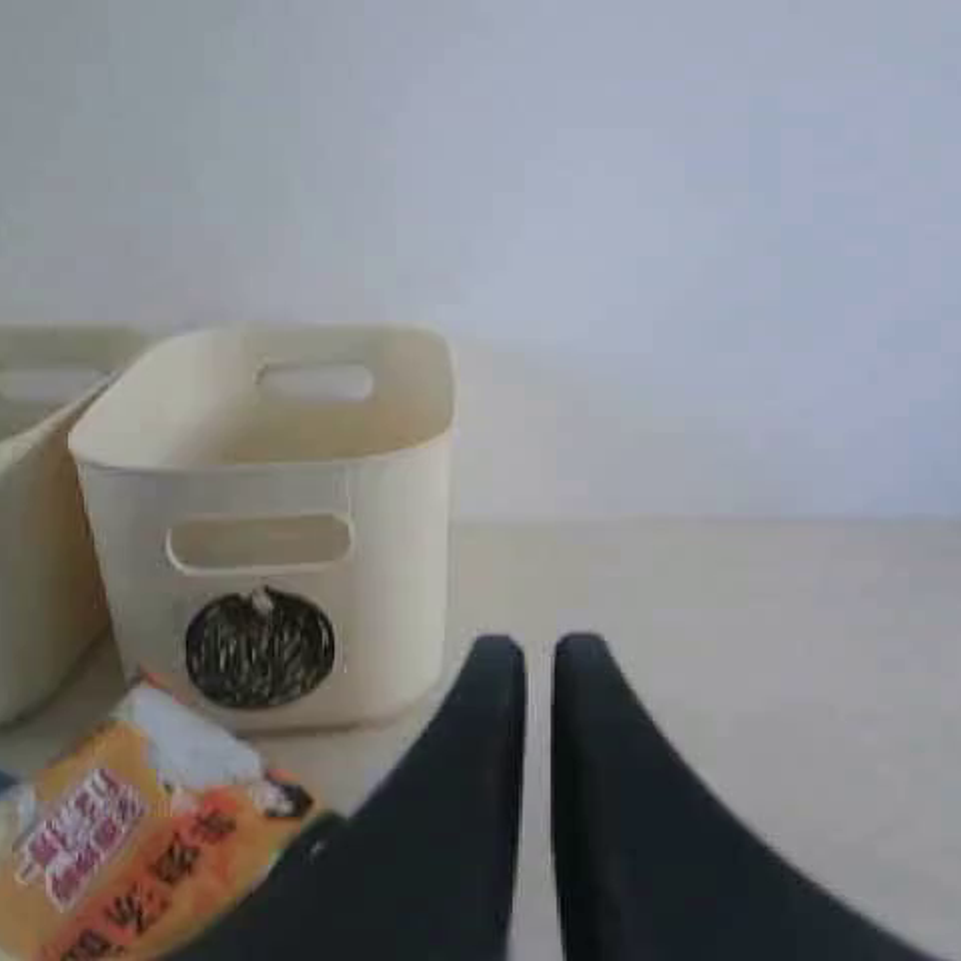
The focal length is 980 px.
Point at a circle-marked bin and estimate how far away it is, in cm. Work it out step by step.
Pixel: (265, 469)
Edges: (93, 528), (447, 528)
Span in the image = 447 - 93 = 354 px
Real span ≈ 15.8 cm
Distance from the camera = focal length * real span / span in the image = 980 * 15.8 / 354 = 43.7 cm
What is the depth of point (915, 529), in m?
0.71
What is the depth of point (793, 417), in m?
0.68
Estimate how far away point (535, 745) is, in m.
0.11
